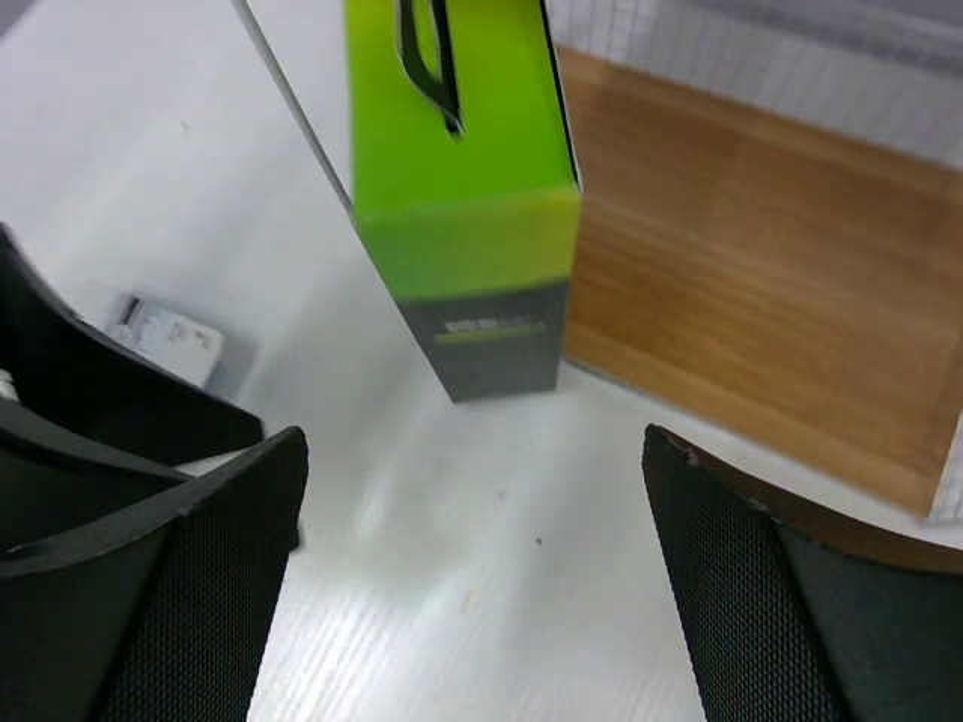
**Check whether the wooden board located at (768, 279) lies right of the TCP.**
yes

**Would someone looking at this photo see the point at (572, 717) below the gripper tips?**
Yes.

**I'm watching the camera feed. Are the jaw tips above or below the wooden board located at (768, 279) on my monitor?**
The jaw tips appear below the wooden board located at (768, 279) in the picture.

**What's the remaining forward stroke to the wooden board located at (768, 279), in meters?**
0.154 meters along the approach axis.

